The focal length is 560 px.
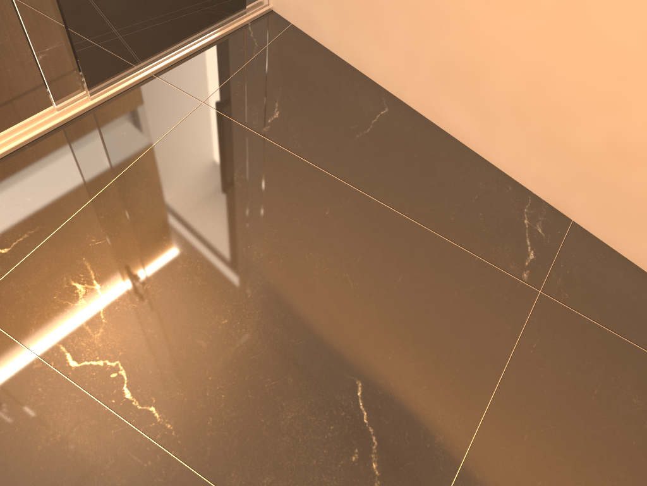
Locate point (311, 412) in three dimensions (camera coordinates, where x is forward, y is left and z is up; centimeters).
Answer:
(148, 3, -45)

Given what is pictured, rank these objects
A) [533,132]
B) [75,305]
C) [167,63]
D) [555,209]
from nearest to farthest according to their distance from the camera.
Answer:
1. [75,305]
2. [533,132]
3. [555,209]
4. [167,63]

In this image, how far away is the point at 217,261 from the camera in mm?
1694

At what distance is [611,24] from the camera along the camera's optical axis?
1.47 meters

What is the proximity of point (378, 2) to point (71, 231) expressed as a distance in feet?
4.18

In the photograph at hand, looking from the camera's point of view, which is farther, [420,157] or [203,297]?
[420,157]

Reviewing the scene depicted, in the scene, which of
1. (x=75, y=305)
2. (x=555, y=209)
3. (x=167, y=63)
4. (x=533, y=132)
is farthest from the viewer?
(x=167, y=63)

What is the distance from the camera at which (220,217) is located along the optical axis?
178cm

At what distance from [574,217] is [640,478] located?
32.9 inches

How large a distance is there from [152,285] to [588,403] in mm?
1288

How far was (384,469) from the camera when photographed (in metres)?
1.43

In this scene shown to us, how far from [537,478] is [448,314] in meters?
0.49

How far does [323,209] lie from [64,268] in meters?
0.80

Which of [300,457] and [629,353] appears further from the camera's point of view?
[629,353]

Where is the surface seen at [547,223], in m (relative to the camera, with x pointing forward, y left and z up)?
(1.91, -0.76, 0.07)

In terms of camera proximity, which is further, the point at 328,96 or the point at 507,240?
the point at 328,96

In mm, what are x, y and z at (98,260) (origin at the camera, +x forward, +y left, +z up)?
(1652, 662, -51)

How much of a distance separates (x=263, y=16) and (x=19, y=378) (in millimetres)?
1663

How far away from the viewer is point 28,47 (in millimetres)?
2094

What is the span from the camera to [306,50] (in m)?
2.25

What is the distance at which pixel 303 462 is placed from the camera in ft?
4.63

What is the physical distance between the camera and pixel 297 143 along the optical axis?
198 cm

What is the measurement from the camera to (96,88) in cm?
194
